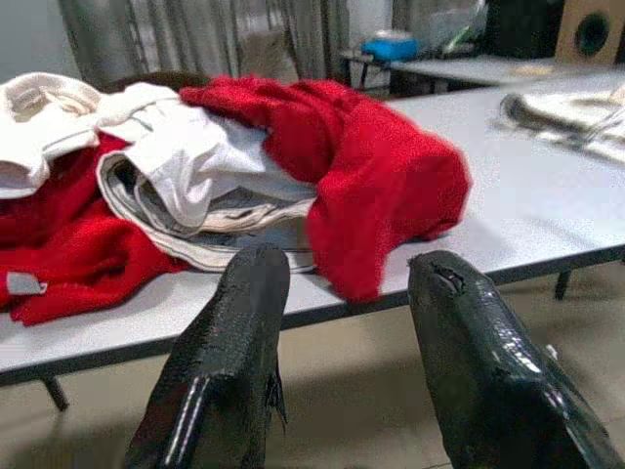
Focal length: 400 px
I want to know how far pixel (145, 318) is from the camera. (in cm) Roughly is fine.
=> 28 centimeters.
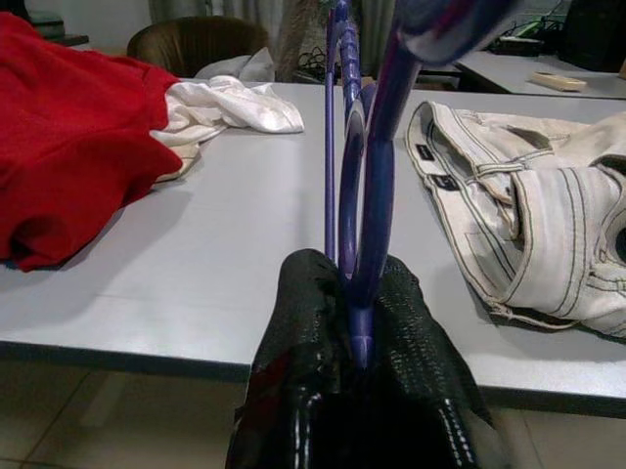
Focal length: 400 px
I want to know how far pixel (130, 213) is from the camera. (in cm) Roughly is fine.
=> 32 centimeters.
